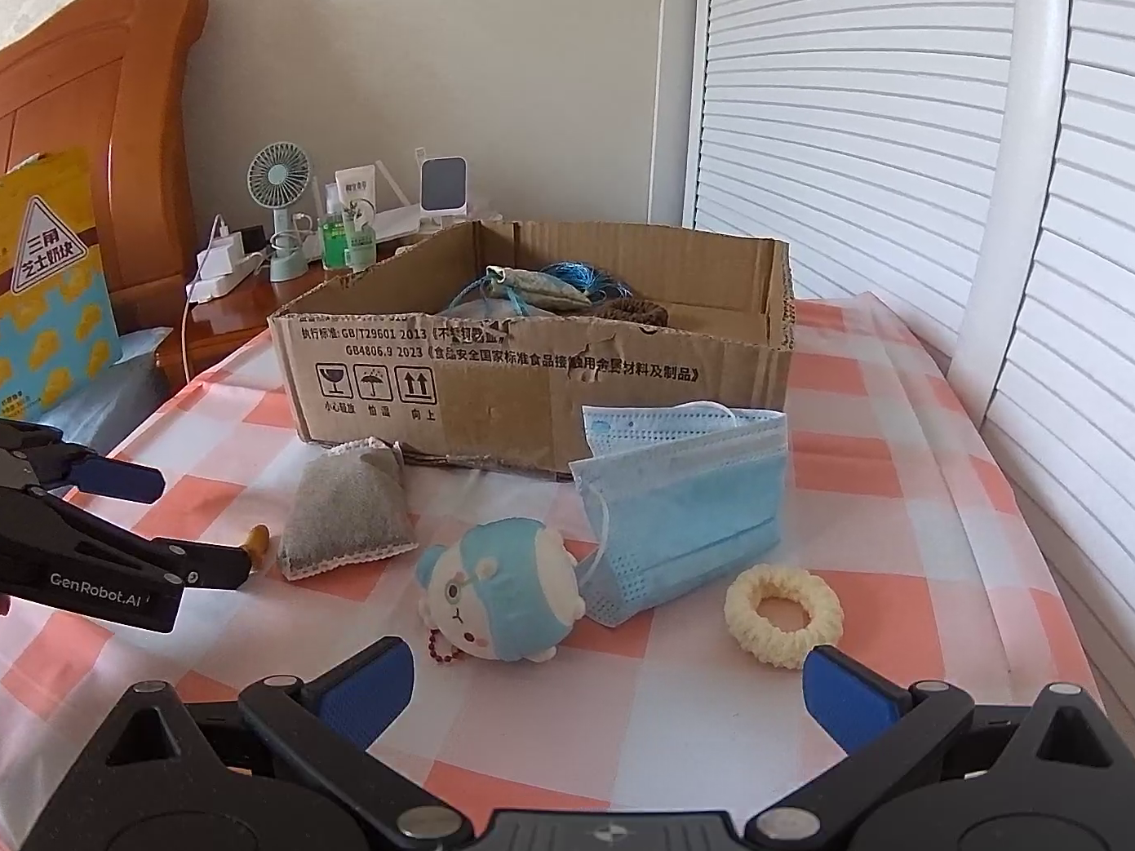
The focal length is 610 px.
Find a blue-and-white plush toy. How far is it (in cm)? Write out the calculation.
Location: (501, 592)
Endpoints: (485, 524), (513, 660)
Size in pixels = √((513 − 485)² + (660 − 524)²) = 139 px
Real size ≈ 4.4 cm
Distance = focal length × real size / size in pixels = 610 × 4.4 / 139 = 19.3 cm
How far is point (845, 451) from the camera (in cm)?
30.8
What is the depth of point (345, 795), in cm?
5.8
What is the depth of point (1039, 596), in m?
0.217
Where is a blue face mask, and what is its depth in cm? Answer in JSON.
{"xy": [682, 489], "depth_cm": 21.9}
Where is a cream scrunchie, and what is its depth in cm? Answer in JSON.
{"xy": [778, 647], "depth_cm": 19.3}
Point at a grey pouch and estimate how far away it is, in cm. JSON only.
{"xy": [347, 515], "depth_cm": 23.9}
